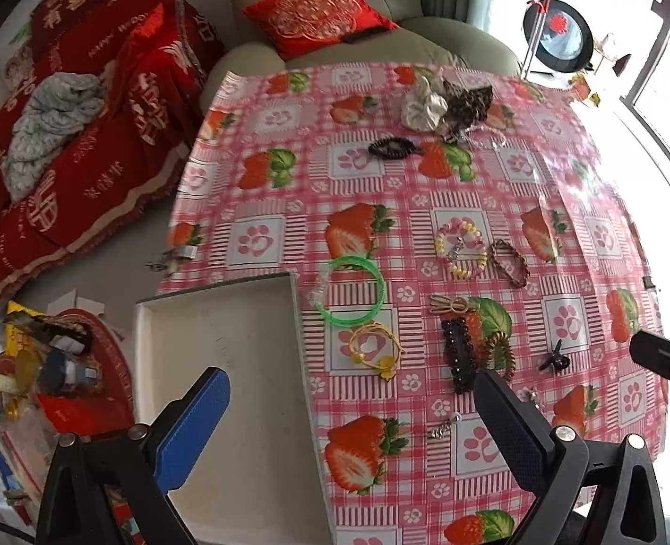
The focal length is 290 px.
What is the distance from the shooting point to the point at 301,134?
42.1 centimetres

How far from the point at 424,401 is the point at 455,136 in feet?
1.20

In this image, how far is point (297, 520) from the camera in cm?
22.0

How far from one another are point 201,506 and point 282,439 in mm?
148

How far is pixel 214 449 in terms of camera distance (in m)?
0.26

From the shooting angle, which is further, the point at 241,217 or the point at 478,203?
the point at 241,217

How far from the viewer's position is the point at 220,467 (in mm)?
249

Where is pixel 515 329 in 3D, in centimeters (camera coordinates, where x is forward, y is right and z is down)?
(27.7, 20.1, 6.2)

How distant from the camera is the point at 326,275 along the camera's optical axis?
32.6cm

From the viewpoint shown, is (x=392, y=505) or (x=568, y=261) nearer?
(x=392, y=505)

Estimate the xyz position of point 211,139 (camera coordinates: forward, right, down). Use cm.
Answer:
(44.1, -21.7, -23.3)

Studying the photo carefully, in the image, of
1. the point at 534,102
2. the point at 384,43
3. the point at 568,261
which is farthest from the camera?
the point at 384,43

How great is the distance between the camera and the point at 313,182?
1.241 ft

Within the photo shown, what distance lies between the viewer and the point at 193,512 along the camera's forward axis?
226 mm

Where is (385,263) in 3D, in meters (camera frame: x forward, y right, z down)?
(0.323, 0.057, -0.010)

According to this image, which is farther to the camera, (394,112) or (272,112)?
(272,112)

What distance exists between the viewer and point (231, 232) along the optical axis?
365mm

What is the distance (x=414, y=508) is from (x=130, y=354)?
670mm

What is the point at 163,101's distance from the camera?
69.3 cm

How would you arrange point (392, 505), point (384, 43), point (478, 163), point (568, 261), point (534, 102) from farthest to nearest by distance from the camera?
1. point (384, 43)
2. point (534, 102)
3. point (478, 163)
4. point (568, 261)
5. point (392, 505)

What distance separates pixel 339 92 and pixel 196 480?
62.6 cm

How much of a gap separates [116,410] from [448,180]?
757mm

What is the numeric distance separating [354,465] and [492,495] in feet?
0.52
